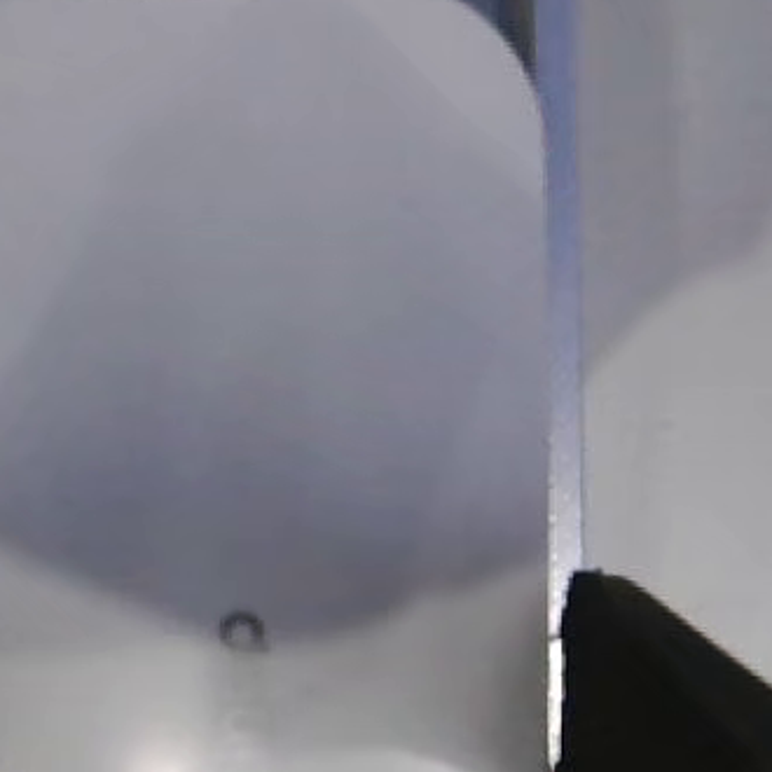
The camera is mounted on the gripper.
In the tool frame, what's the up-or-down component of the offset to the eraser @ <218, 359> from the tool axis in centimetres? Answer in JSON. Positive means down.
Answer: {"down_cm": -3.1}
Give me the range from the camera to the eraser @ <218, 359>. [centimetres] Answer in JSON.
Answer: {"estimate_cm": 11.2}
